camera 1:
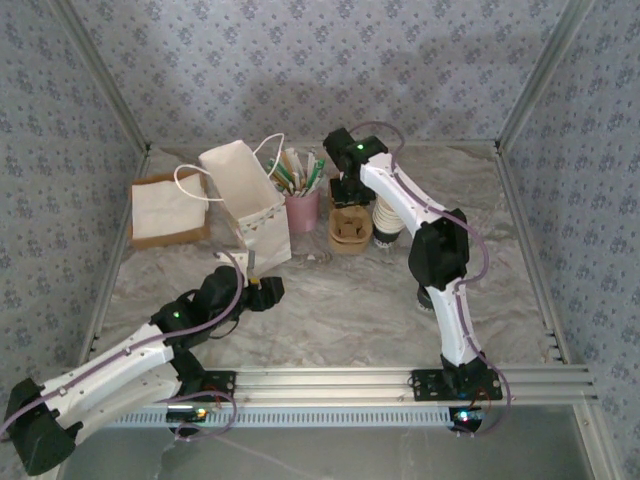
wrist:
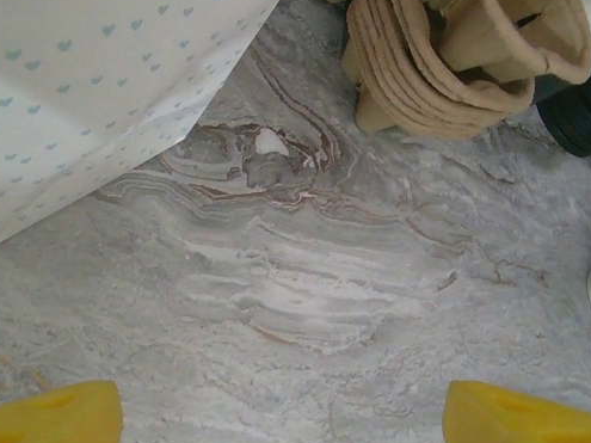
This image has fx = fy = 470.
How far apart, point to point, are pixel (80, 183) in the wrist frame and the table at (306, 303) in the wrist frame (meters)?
0.129

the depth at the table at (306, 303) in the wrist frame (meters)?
0.253

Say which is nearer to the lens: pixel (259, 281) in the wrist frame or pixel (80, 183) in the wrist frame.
pixel (80, 183) in the wrist frame

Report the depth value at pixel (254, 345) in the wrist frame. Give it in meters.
0.230

